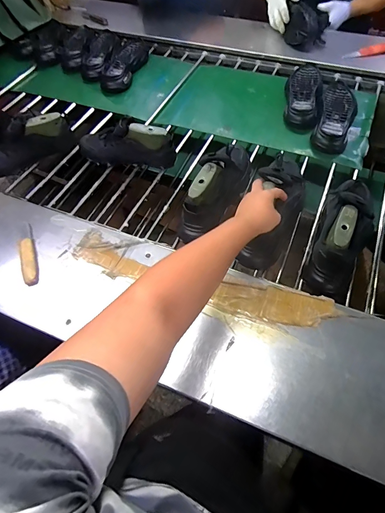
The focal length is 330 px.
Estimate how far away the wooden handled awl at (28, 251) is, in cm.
71.0
